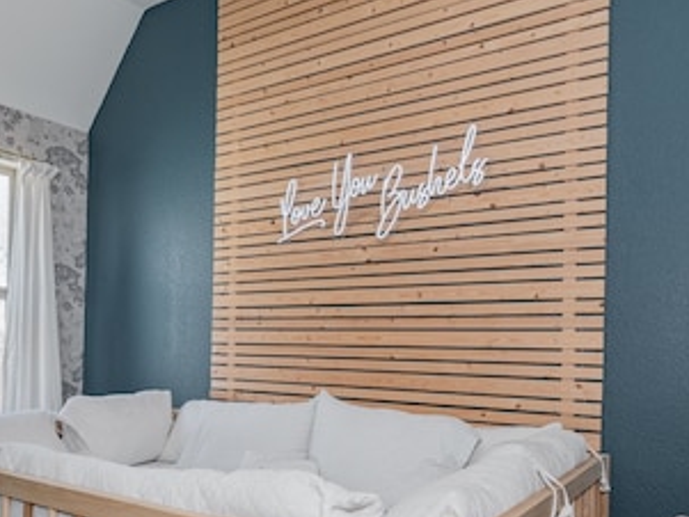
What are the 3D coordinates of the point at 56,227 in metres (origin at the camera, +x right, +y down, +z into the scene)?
(-1.80, -0.19, 4.15)

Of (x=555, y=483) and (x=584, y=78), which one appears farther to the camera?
(x=584, y=78)

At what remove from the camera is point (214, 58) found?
3.89 meters

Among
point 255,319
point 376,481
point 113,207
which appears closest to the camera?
point 376,481

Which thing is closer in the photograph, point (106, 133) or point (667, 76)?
point (667, 76)

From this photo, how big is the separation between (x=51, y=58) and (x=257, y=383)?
7.37ft

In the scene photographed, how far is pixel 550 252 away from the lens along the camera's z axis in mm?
2786

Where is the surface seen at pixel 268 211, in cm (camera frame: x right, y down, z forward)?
(-40, -23, 355)

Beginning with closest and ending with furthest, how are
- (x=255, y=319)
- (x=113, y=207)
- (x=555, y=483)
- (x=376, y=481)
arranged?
(x=555, y=483), (x=376, y=481), (x=255, y=319), (x=113, y=207)

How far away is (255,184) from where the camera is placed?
362 cm

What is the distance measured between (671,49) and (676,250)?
2.31 feet

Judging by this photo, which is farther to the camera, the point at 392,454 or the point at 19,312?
the point at 19,312

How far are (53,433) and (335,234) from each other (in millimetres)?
1550

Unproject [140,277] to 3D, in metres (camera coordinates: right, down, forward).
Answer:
(-1.22, 0.12, 4.03)

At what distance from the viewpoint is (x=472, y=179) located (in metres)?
2.98

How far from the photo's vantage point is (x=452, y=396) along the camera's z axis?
2.91 m

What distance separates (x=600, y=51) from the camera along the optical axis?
279cm

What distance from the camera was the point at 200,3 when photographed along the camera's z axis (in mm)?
3997

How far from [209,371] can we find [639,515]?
6.95 ft

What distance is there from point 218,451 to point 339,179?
1.38 m

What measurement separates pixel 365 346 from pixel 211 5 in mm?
2124

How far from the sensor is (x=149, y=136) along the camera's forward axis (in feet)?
13.5

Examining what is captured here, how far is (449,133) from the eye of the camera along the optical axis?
3.07 metres
